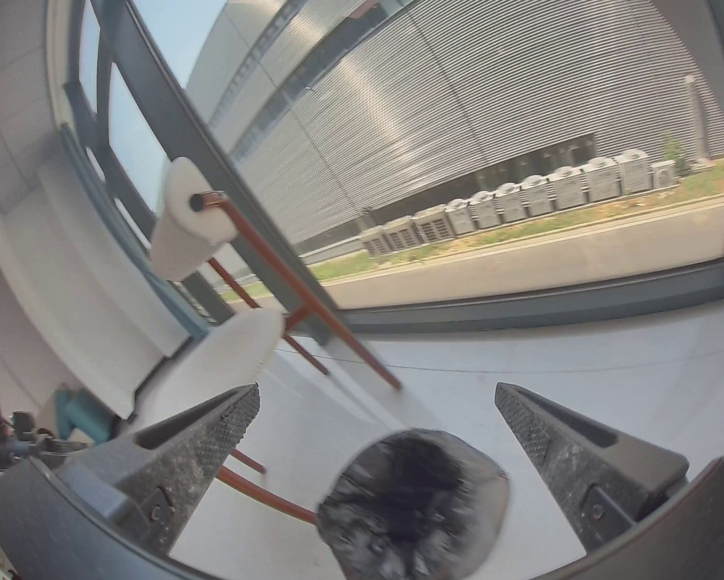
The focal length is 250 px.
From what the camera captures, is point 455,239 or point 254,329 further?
point 455,239

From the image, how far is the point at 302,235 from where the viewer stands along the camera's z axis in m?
0.961

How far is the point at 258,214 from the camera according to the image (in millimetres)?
926

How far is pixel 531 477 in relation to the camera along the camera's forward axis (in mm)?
363

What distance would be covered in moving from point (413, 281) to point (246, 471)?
924mm

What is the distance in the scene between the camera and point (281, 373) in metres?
1.165

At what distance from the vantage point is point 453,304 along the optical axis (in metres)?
0.786

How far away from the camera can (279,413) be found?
3.113 ft

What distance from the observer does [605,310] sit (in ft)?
1.476

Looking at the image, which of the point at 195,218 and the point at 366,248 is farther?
the point at 366,248

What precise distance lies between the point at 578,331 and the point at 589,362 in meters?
0.096

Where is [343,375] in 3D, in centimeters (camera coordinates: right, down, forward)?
(-7.3, 31.8, 92.0)

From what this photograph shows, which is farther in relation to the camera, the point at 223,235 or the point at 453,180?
the point at 453,180

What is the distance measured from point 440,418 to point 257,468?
62.3 cm

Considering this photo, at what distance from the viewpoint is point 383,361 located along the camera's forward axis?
863 mm

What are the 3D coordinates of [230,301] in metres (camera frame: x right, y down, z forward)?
(-1.178, 0.116, 2.110)

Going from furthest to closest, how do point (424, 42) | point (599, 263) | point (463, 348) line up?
point (463, 348), point (599, 263), point (424, 42)

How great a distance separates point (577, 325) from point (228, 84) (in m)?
1.291

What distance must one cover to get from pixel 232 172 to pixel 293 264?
1.464ft

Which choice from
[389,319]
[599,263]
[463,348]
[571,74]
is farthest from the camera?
[389,319]

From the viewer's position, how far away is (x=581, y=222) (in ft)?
1.422

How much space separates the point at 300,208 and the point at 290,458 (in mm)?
859

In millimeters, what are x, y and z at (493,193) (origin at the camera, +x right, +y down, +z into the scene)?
(305, -220, 509)
